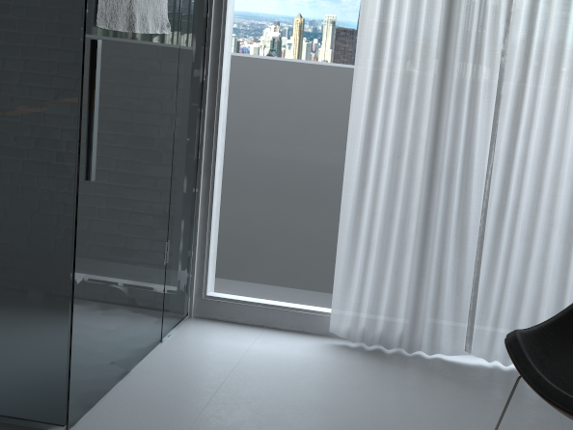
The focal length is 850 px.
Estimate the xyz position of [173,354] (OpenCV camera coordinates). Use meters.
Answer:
(-0.46, 0.57, 3.57)

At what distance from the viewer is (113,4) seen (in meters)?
2.74

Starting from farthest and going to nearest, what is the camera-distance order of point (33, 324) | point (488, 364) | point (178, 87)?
point (488, 364) > point (178, 87) > point (33, 324)

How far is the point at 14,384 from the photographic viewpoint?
2884mm

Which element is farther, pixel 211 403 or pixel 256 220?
pixel 256 220

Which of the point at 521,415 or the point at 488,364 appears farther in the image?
the point at 488,364

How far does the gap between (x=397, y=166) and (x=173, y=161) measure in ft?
3.05

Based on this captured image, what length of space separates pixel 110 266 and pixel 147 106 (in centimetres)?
60

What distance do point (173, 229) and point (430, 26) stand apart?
4.49ft

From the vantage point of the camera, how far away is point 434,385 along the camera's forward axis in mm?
3438

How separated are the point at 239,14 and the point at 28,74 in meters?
1.31

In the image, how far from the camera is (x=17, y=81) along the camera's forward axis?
2672 mm

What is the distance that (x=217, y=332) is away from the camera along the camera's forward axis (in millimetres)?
3852

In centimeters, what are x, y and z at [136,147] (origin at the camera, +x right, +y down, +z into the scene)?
(-54, -25, 311)

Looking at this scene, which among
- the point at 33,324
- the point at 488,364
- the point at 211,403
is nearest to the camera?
the point at 33,324

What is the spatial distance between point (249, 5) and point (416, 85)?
0.82 metres

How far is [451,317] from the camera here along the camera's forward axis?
3658 mm

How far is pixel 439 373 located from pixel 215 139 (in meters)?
1.41

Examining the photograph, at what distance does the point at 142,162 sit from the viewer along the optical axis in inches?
126

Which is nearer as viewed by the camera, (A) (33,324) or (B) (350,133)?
(A) (33,324)

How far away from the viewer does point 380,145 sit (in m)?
3.58

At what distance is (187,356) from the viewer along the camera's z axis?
3563 mm

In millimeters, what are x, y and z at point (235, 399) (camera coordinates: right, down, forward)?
(-183, 678, 3195)
